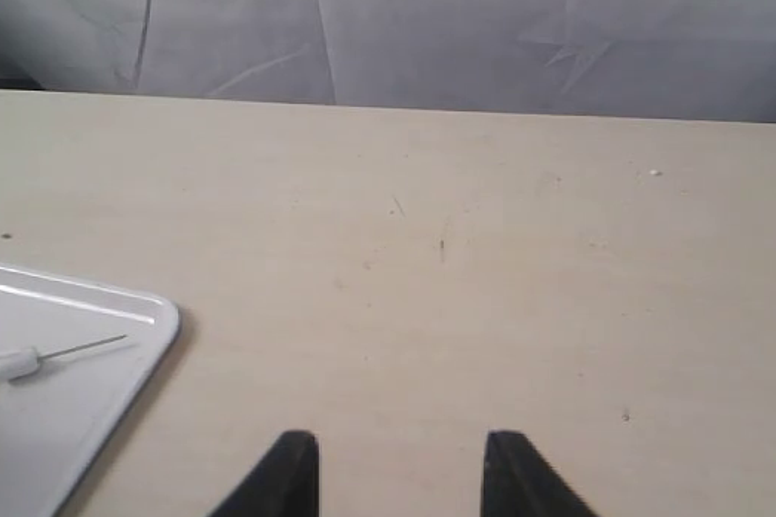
the tray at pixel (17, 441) ahead of fingertips along the tool axis = 274 millimeters
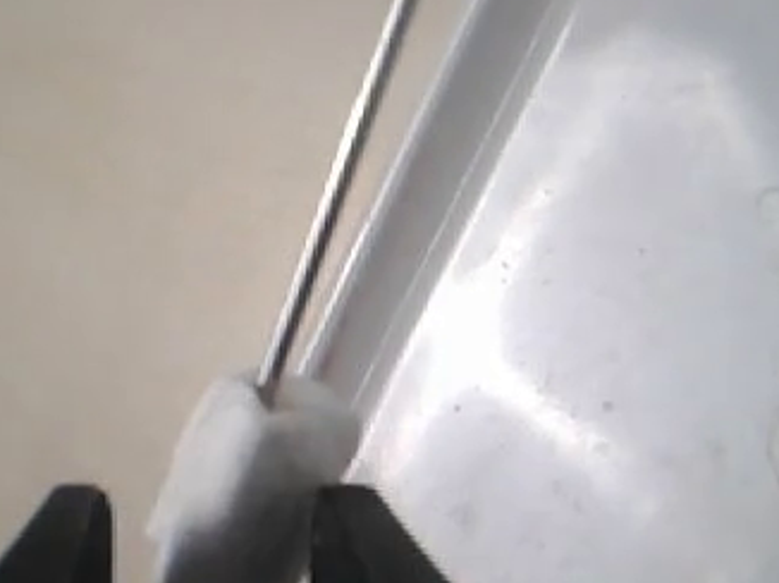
the tray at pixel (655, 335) ahead of fingertips along the tool axis = 80 millimeters
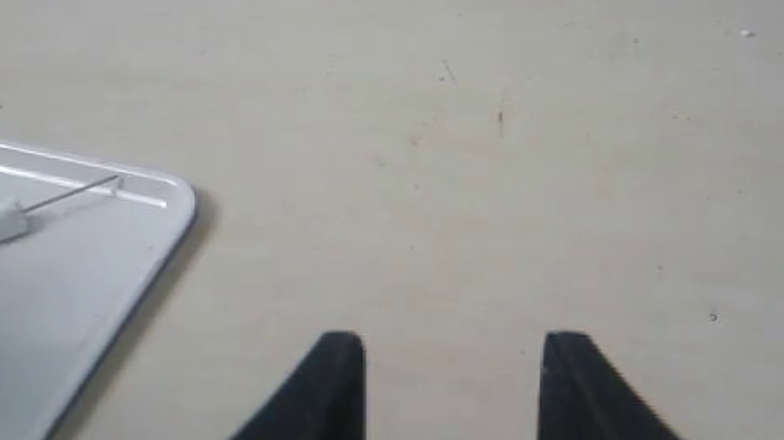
the tray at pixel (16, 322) ahead of fingertips along the tool axis = 286 millimeters
